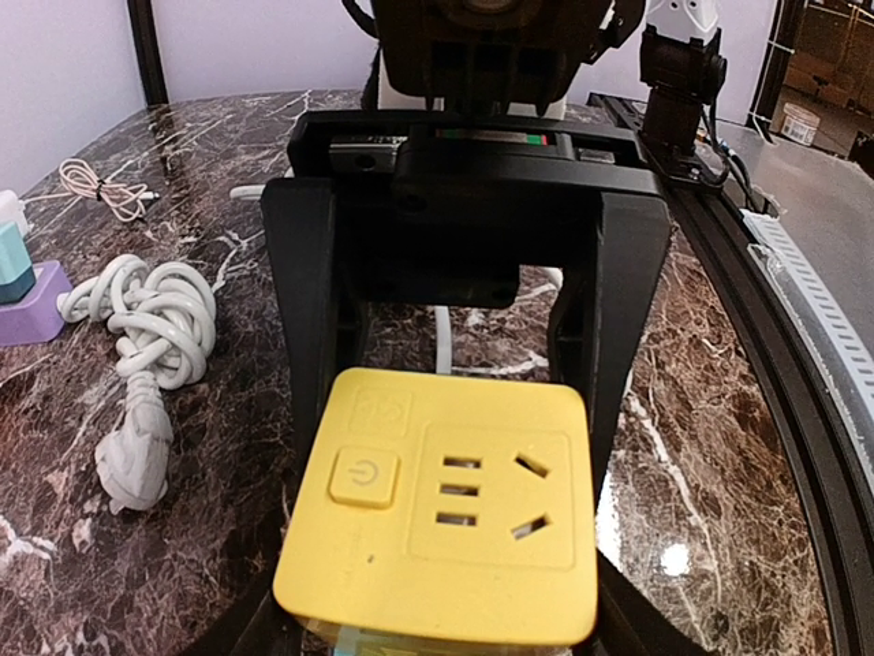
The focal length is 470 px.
Q: If fog creeps into the image from the top edge, which of the white plug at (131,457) or the purple power strip is swallowed first?
A: The purple power strip
Q: If you faced the camera, which of your ears, right or left, would be farther from the white plug?
A: Left
Q: Which half of the picture would contain the purple power strip, left or right, after a flip that keeps the top and bottom edges where they are?
A: Right
Q: If the gripper must move toward the purple power strip, should it shift right or left in the camera image?
A: Left
